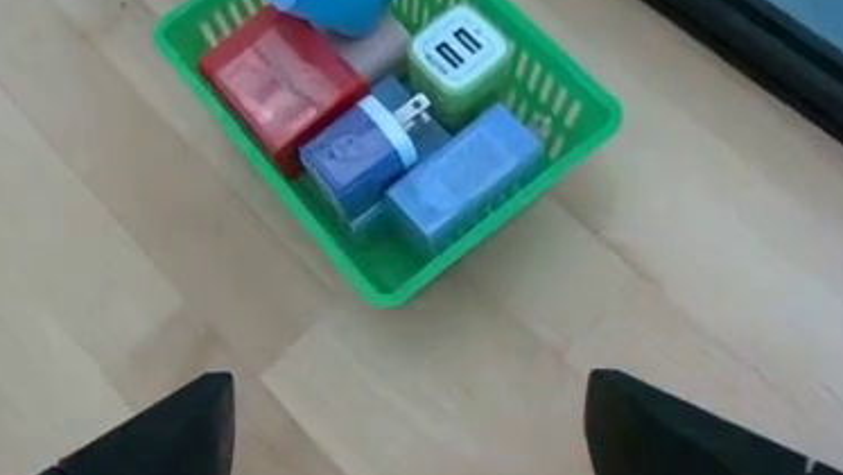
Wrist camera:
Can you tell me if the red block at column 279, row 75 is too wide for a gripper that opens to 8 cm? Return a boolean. False
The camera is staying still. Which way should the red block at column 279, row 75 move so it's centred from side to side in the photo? Right.
